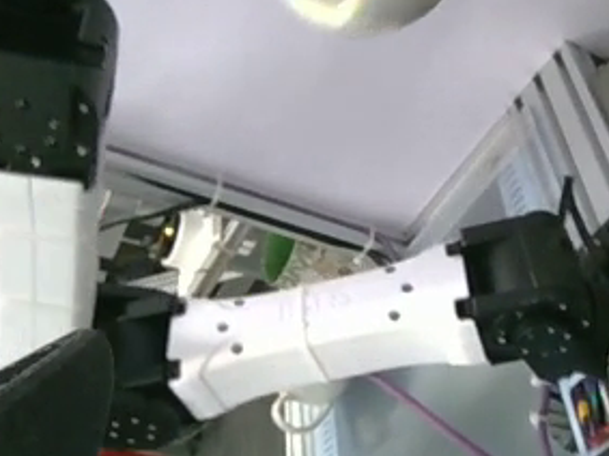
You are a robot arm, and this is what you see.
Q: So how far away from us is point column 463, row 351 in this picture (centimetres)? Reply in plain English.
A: The distance between the lens and point column 463, row 351 is 50.8 centimetres.
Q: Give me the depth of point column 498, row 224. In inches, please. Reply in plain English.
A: The distance between the lens and point column 498, row 224 is 20.5 inches.
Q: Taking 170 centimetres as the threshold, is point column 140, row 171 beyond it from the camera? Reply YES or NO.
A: NO.
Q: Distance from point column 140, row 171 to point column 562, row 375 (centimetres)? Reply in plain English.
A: In the real scene, point column 562, row 375 and point column 140, row 171 are separated by 46.9 centimetres, point to point.
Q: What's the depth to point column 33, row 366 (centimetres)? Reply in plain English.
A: Along the camera's viewing axis, point column 33, row 366 is 12.3 centimetres out.
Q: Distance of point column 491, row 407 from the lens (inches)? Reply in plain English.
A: Point column 491, row 407 has a depth from the camera of 27.6 inches.
